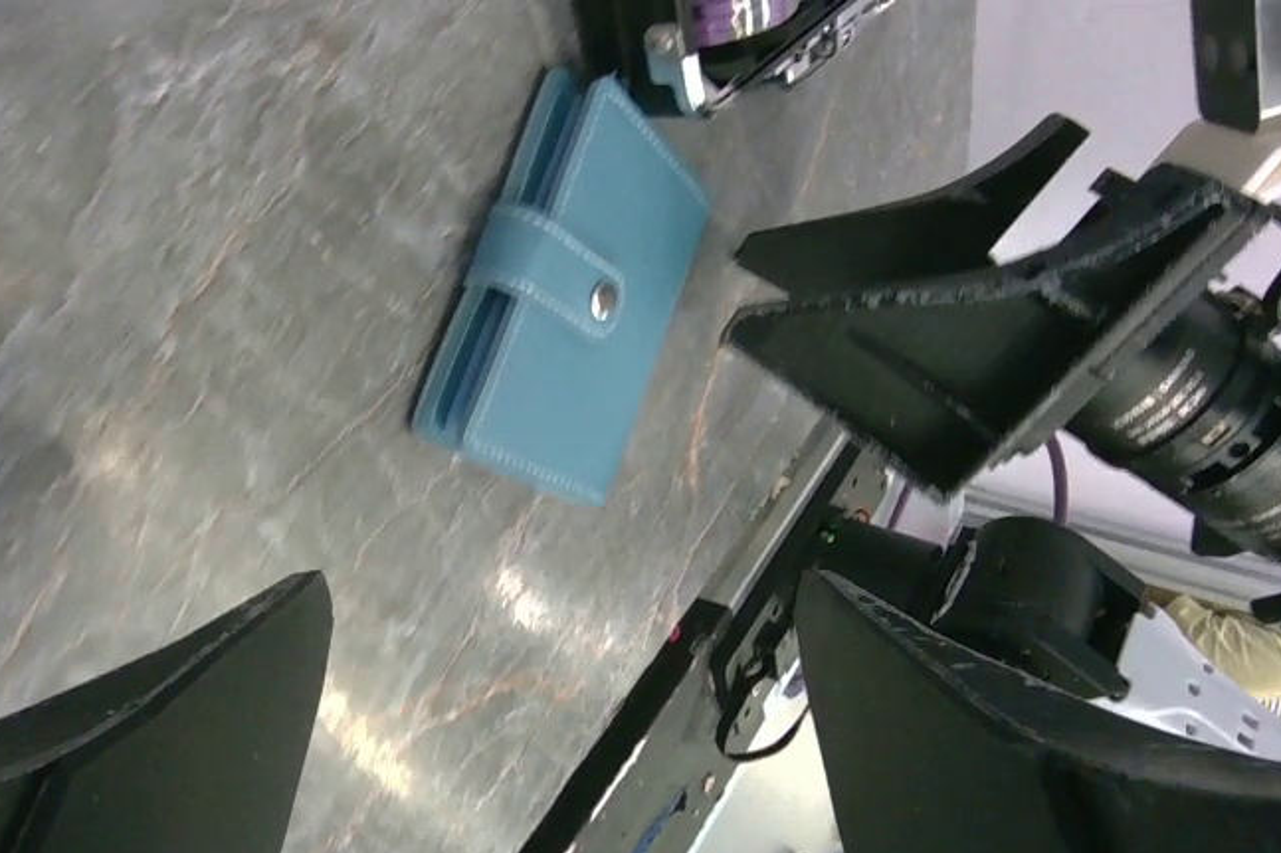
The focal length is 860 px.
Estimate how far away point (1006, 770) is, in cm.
7.5
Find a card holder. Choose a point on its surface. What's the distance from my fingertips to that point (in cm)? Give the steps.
Where the fingertips would meet: pixel (560, 585), depth ≈ 14.9 cm
Card holder: pixel (537, 380), depth ≈ 22.8 cm
Forward = object depth − fingertip depth = 22.8 − 14.9 = 7.9 cm
Right of the fingertips ≈ -0.7 cm
Down from the fingertips ≈ -4.4 cm
Straight-line distance = √(forward² + right² + down²) = √(7.9² + (-0.7)² + (-4.4)²) = 9.1 cm
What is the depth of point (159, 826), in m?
0.08
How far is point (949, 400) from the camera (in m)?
0.24
